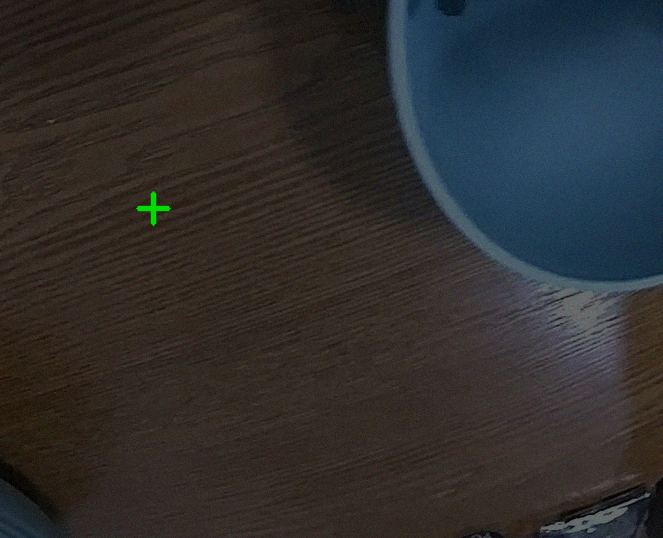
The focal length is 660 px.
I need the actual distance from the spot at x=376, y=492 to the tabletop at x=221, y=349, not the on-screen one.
roughly 0.119 m

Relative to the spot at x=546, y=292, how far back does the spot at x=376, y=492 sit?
roughly 0.054 m

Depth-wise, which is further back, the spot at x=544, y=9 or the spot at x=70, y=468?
the spot at x=70, y=468

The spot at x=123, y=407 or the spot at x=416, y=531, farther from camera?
the spot at x=416, y=531

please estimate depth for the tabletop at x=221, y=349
roughly 0.256 m

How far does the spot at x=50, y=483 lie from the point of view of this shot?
roughly 0.290 m

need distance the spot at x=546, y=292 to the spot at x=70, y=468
roughly 0.227 m

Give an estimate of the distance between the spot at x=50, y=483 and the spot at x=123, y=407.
roughly 0.072 m

